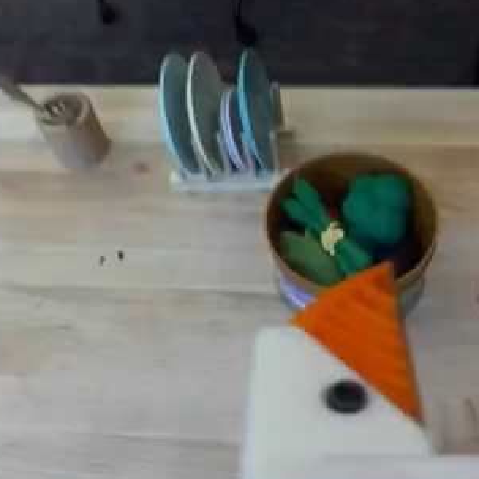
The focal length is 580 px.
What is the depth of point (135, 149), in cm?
64.7
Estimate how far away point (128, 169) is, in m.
0.631
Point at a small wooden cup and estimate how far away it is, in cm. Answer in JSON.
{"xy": [71, 128], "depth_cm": 59.0}
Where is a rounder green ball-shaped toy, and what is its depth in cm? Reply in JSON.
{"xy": [377, 204], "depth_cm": 46.4}
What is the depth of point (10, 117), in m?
0.685
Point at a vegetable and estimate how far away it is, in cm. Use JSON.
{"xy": [316, 237], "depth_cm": 49.2}
